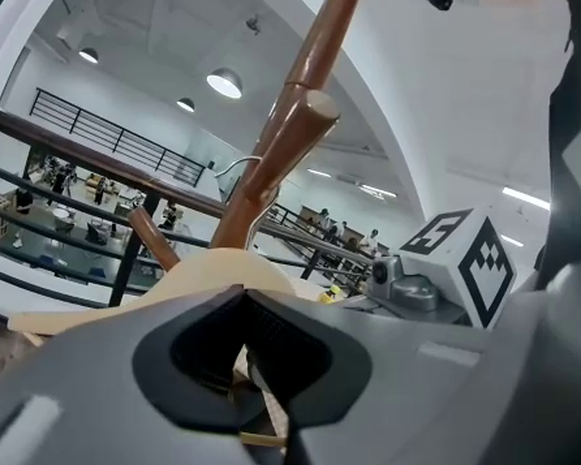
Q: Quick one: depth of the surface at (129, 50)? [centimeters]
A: 270.8 centimeters
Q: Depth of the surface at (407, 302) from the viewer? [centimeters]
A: 13.7 centimeters
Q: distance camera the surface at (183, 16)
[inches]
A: 74.3 inches
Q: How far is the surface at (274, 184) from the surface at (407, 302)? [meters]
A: 0.130 meters
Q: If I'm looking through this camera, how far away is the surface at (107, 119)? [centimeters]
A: 365.8 centimeters
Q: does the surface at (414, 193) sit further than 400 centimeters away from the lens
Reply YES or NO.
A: NO
